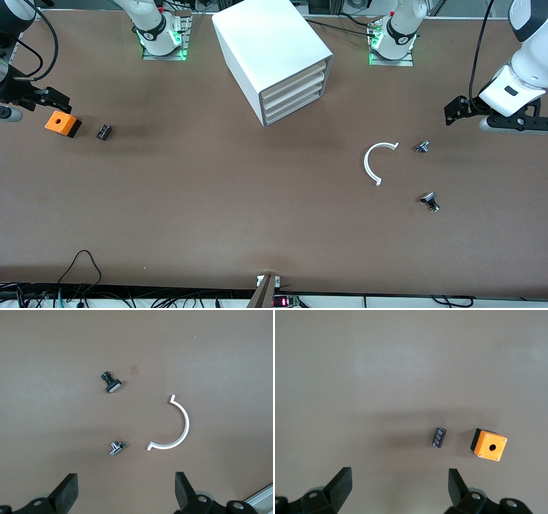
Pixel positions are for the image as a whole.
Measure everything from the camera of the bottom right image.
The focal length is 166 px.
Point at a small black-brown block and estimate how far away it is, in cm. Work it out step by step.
Position in the image: (439, 436)
Opposite edges: (435, 447), (442, 428)
Apparent size = √((442 - 435)² + (447 - 428)²) = 20 px
Real size ≈ 6.7 cm
Distance from the camera = focal length · real size / apparent size = 166 · 6.7 / 20 = 55.6 cm
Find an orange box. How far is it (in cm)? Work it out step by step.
Position in the image: (488, 444)
Opposite edges: (484, 458), (492, 432)
Apparent size = √((492 - 484)² + (458 - 432)²) = 27 px
Real size ≈ 8.4 cm
Distance from the camera = focal length · real size / apparent size = 166 · 8.4 / 27 = 51.6 cm
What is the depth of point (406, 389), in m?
0.520
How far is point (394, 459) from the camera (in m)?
0.560
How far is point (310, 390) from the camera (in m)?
0.505
